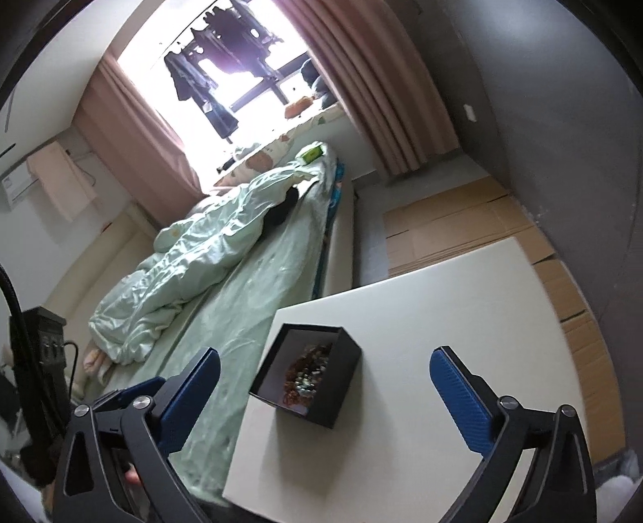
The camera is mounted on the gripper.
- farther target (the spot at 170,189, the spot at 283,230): The spot at 170,189.
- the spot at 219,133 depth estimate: 1.89m.
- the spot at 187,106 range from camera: 1.75m.
